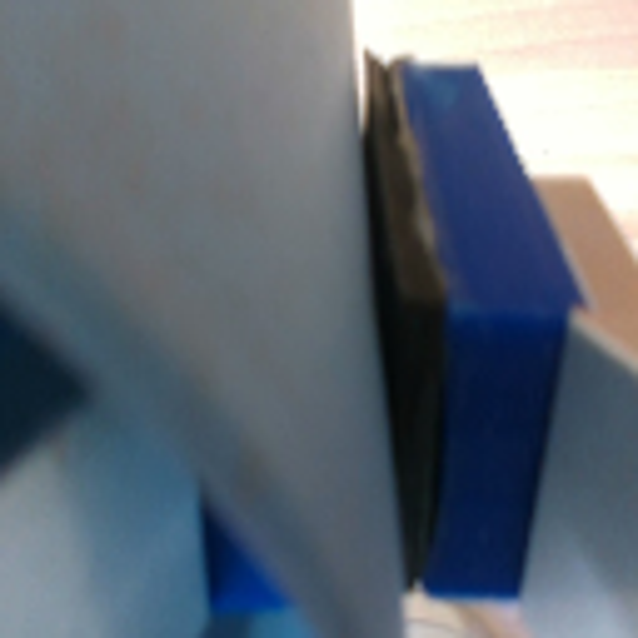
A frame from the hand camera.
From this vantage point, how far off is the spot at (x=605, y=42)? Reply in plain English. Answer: The depth of the spot at (x=605, y=42) is 12.6 inches.
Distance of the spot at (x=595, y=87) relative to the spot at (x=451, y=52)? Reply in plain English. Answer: The straight-line distance between the spot at (x=451, y=52) and the spot at (x=595, y=87) is 3.1 inches.
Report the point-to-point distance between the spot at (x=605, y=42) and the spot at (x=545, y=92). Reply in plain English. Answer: The vector from the spot at (x=605, y=42) to the spot at (x=545, y=92) has a length of 1.3 inches.
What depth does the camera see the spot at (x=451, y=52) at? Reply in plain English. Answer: Along the camera's viewing axis, the spot at (x=451, y=52) is 13.0 inches out.
